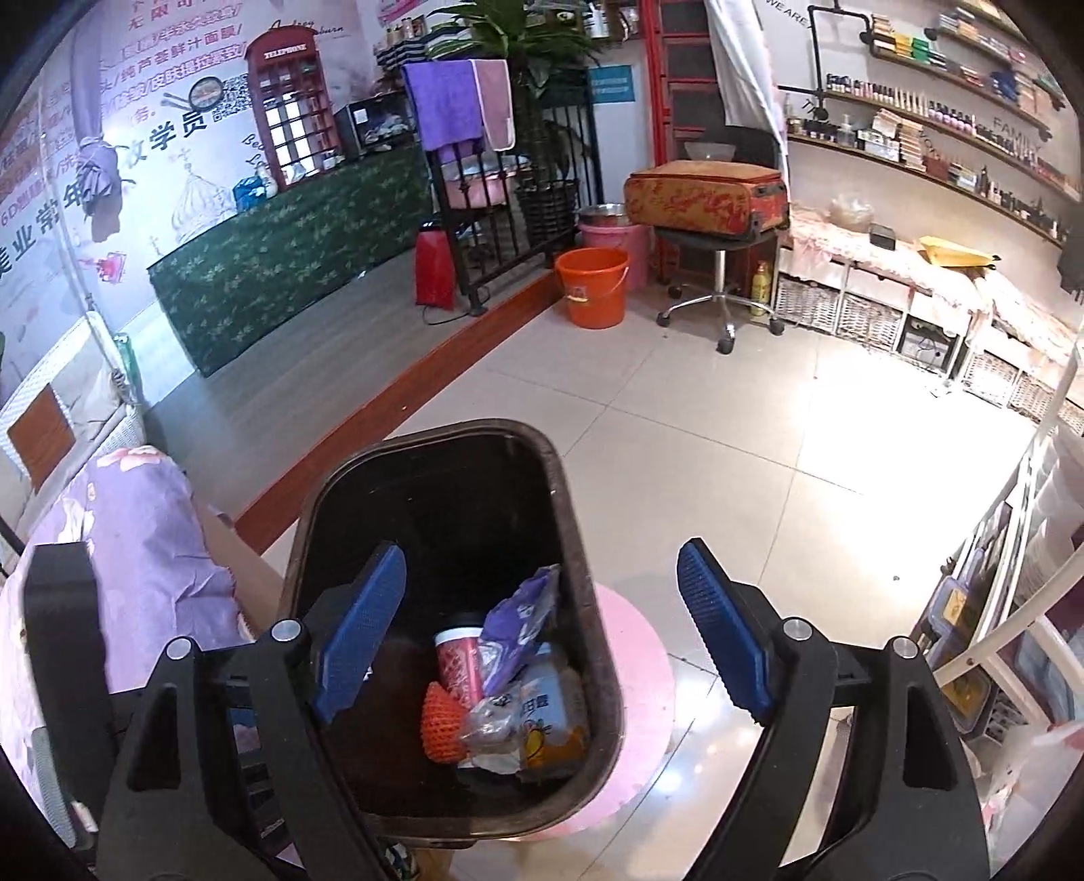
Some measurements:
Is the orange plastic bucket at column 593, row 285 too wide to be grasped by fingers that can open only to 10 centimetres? Yes.
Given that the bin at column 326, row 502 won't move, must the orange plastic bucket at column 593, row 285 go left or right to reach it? left
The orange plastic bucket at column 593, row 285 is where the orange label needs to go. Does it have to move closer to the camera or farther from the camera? farther
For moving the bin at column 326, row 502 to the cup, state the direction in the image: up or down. down
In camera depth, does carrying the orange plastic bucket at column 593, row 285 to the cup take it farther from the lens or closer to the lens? closer
